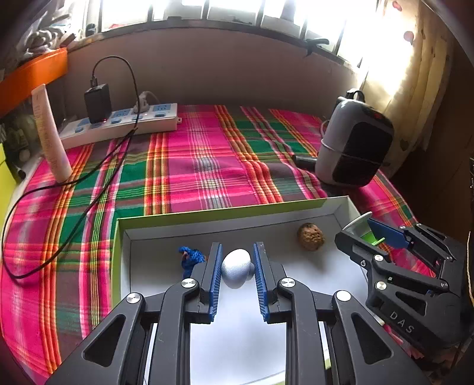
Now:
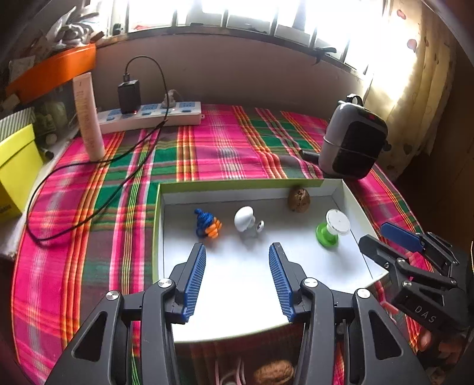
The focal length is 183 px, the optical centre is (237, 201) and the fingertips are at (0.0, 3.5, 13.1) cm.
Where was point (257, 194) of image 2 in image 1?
[246, 222]
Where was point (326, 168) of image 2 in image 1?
[324, 178]
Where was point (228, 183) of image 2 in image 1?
[206, 212]
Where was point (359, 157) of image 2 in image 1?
[363, 164]
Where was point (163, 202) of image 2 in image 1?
[128, 238]
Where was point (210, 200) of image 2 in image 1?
[183, 232]
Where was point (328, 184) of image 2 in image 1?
[331, 202]
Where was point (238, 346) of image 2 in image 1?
out of view
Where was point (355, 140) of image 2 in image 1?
[359, 144]
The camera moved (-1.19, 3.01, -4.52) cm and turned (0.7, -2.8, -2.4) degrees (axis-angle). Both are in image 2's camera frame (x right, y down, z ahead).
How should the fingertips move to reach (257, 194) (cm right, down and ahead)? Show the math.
In image 1: (246, 222)
Lens distortion: small
Corrected for the turn = (246, 222) rotated by (-0.7, 2.8, 2.4) degrees = (254, 225)
Parallax in y = 225 − 194 = 31 px
Pixels from centre = 225 − 201 = 24 px
Depth = (focal length × move down − pixels from centre × move ahead) ÷ parallax = (183 × 3.01 − 24 × (-4.52)) ÷ 31 = (550.83 − (-108.48)) ÷ 31 = 659.31 ÷ 31 = 21.3 cm
Right of the camera = (x − centre x) × depth ÷ focal length = (257 − 237) × 21.3 ÷ 183 = 2.3 cm
Down from the camera = (y − centre y) × depth ÷ focal length = (194 − 201) × 21.3 ÷ 183 = -0.8 cm
From the fingertips = (right, down, depth) − fingertips = (2.3, -0.8, 21.3) − (0.0, 3.5, 13.1) = (2.3, -4.3, 8.2) cm
Between the fingers? no
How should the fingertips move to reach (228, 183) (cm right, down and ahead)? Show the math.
In image 1: (206, 212)
Lens distortion: small
Corrected for the turn = (206, 212) rotated by (-0.7, 2.8, 2.4) degrees = (215, 213)
Parallax in y = 213 − 183 = 30 px
Pixels from centre = 213 − 201 = 12 px
Depth = (focal length × move down − pixels from centre × move ahead) ÷ parallax = (183 × 3.01 − 12 × (-4.52)) ÷ 30 = (550.83 − (-54.24)) ÷ 30 = 605.07 ÷ 30 = 20.2 cm
Right of the camera = (x − centre x) × depth ÷ focal length = (228 − 237) × 20.2 ÷ 183 = -1.0 cm
Down from the camera = (y − centre y) × depth ÷ focal length = (183 − 201) × 20.2 ÷ 183 = -2.0 cm
From the fingertips = (right, down, depth) − fingertips = (-1.0, -2.0, 20.2) − (0.0, 3.5, 13.1) = (-1.0, -5.5, 7.1) cm
Between the fingers? no
